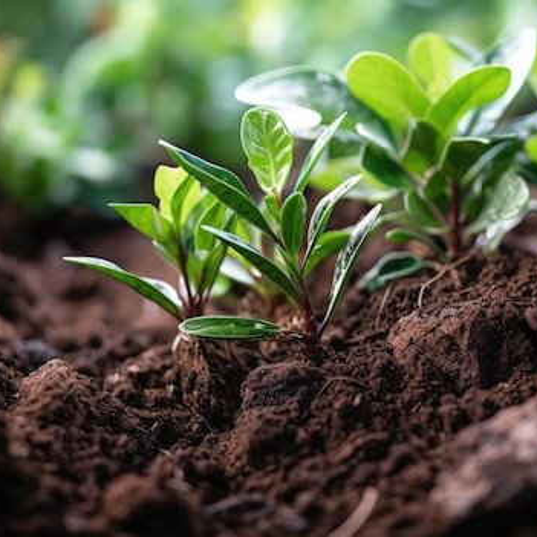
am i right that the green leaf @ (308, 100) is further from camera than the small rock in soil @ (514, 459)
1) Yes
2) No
1
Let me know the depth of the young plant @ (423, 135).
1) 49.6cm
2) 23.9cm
1
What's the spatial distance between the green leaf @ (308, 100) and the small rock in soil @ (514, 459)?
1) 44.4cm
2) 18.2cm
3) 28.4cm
2
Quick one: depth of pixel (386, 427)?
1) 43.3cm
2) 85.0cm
1
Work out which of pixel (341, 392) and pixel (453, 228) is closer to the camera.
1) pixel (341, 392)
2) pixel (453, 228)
1
